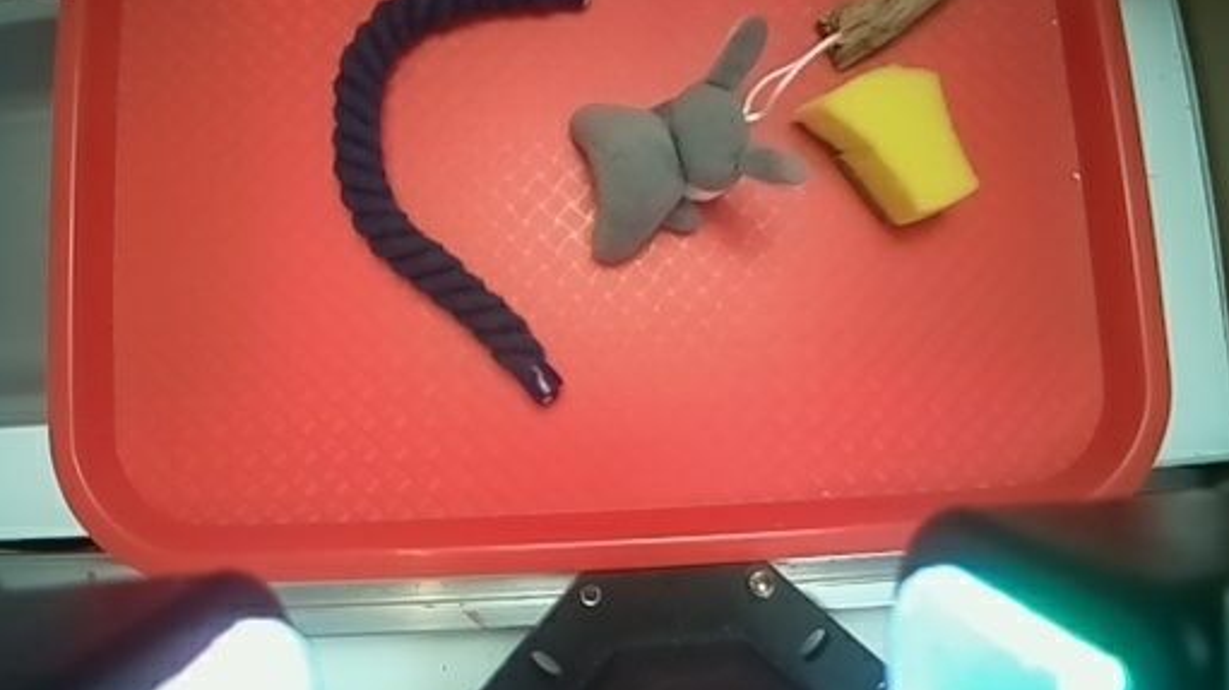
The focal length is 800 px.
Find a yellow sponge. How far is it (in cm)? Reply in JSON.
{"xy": [895, 150], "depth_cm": 28.1}
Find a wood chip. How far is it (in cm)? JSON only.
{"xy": [891, 1], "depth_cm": 29.8}
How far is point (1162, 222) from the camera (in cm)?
31.2
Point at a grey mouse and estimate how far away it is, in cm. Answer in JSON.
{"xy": [679, 169], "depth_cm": 28.3}
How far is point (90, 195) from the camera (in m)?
0.294
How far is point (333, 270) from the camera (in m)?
0.299
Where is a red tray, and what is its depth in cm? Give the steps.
Position in the image: (604, 479)
Edges: (57, 200), (1138, 149)
Span in the image = √((1138 − 57)² + (200 − 149)²) = 1082 px
True span ≈ 40.9 cm
Distance from the camera = focal length × true span ÷ span in the image = 800 × 40.9 ÷ 1082 = 30.2 cm
